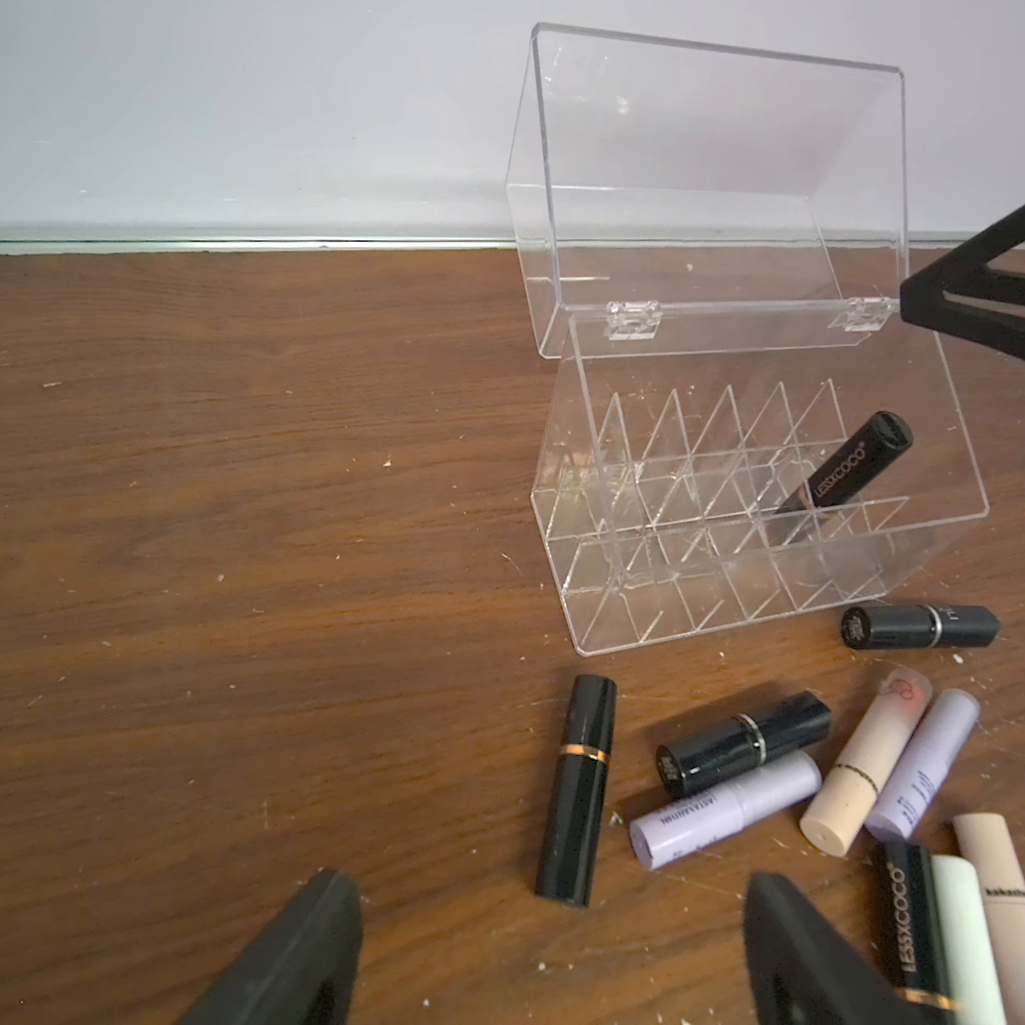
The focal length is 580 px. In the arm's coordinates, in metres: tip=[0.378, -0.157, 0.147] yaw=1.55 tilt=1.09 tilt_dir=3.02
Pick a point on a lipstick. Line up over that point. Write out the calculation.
Lipstick: at (585, 741)
Spot straight below the gripper: (476, 937)
Error right in the picture ≈ 0.037 m
Error up in the picture ≈ 0.060 m
Picture right, in the arm's axes = (cos(yaw), sin(yaw)) = (cos(1.55), sin(1.55)) = (0.021, 1.000)
Picture up, in the arm's axes = (-sin(yaw), cos(yaw)) = (-1.000, 0.021)
Move = error right × picture right + error up × picture up = 0.037 × (0.021, 1.000) + 0.060 × (-1.000, 0.021) = (-0.059, 0.038) m
Target = tip + move = (0.378, -0.157) + (-0.059, 0.038) = (0.319, -0.119) m
Distance to move = √((-0.059)² + 0.038²) = 0.070 m
Lined up before the move (within 0.02 m)? 0.070 ≥ 0.02, so no
